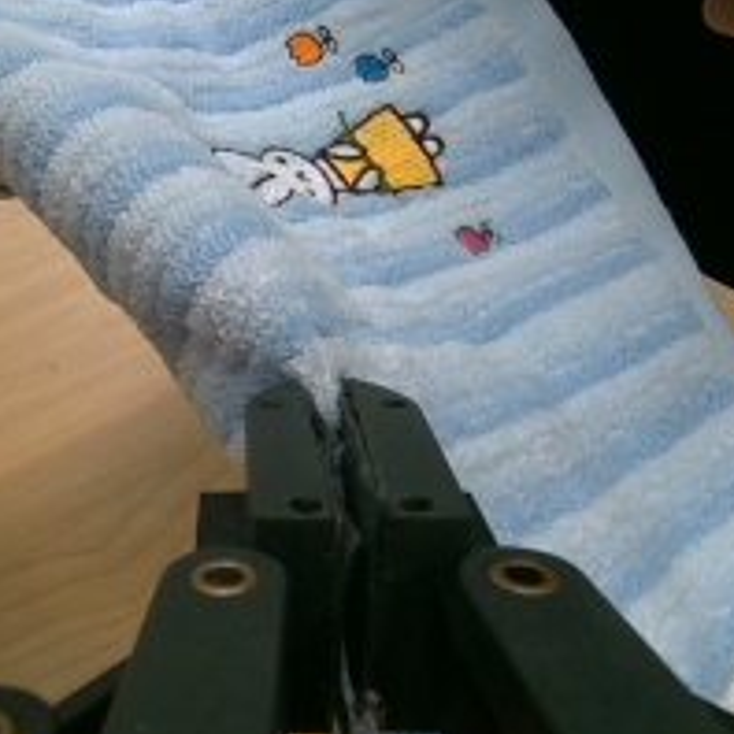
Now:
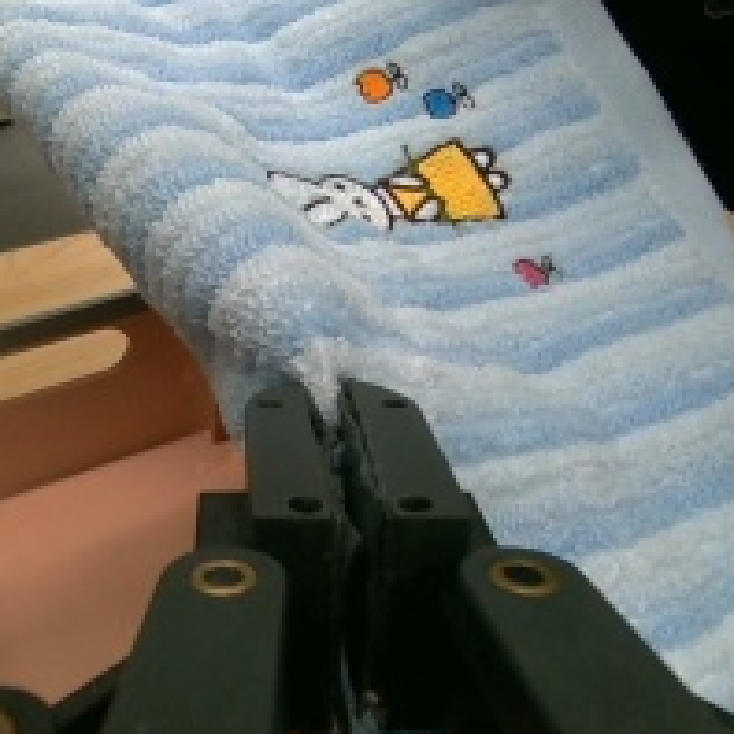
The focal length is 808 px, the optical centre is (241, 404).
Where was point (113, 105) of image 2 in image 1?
moved
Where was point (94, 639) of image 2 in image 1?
out of view
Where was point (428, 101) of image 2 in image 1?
moved
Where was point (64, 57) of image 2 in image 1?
moved
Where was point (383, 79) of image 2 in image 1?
moved
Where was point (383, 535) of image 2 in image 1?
on the gripper
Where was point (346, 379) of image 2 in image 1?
moved
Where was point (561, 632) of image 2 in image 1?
on the gripper
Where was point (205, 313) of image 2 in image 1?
moved
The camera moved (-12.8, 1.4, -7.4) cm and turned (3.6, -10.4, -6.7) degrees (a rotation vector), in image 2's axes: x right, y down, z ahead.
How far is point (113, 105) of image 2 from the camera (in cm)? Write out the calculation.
Match in image 1: it moved, so can't triangulate
Depth: about 14.9 cm
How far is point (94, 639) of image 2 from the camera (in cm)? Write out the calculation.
Match in image 1: out of view, so can't triangulate
Depth: about 32.1 cm
